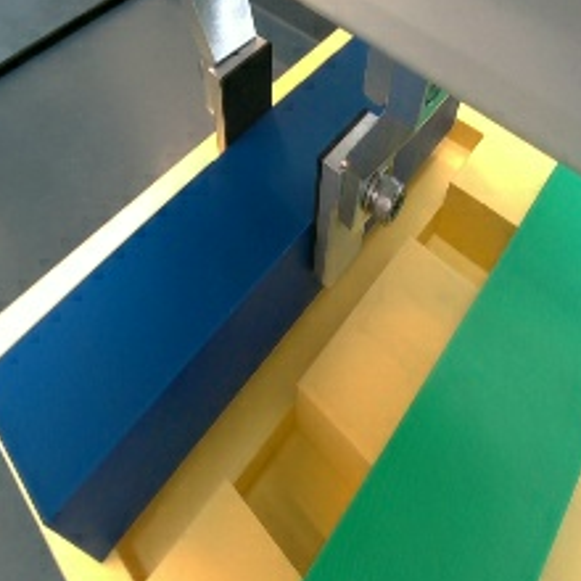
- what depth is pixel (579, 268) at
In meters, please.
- It's about 0.130 m away.
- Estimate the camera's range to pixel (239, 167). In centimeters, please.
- 14.9 cm from the camera.
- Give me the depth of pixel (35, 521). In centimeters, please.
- Its depth is about 16.7 cm.
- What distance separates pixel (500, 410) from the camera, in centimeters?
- About 10.7 cm from the camera.
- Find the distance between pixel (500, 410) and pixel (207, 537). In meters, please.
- I get 0.084 m.
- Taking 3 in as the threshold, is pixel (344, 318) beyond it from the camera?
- yep
